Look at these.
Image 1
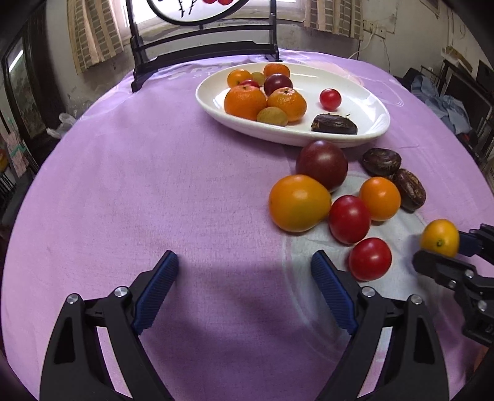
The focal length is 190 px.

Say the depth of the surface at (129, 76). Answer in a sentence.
Its depth is about 0.416 m.
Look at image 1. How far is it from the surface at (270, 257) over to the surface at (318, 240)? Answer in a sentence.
It's about 0.036 m.
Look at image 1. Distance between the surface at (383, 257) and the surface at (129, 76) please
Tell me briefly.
Roughly 0.698 m.
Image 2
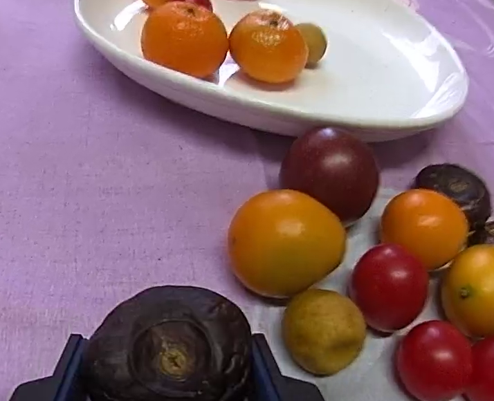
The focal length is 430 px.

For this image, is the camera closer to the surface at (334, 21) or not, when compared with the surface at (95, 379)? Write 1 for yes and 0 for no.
0
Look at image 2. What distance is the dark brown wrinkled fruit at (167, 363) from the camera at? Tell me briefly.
Somewhere near 0.096 m.
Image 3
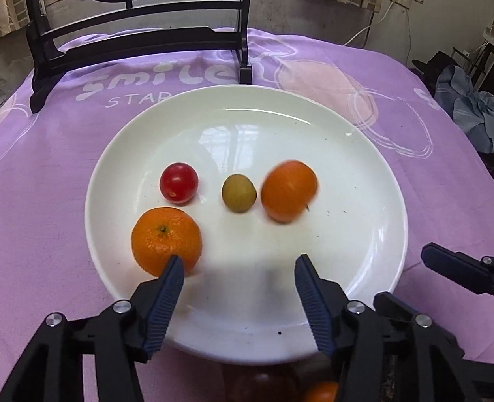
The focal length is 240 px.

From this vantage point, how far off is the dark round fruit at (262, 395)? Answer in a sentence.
Its depth is about 0.096 m.
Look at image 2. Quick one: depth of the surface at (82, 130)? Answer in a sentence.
Its depth is about 0.189 m.
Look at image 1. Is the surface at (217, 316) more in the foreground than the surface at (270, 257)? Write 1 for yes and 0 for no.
1
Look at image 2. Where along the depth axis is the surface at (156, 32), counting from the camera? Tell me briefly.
0.195 m, roughly.
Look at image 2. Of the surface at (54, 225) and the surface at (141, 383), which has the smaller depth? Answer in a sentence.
The surface at (141, 383) is nearer.
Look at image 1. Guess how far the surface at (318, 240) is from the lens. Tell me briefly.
Roughly 0.123 m from the viewpoint.
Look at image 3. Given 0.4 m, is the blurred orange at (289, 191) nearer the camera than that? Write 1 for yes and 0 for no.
1
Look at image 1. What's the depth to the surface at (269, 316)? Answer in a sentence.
It's roughly 0.096 m from the lens.
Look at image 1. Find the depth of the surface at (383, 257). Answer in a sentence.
I'd say 0.089 m.
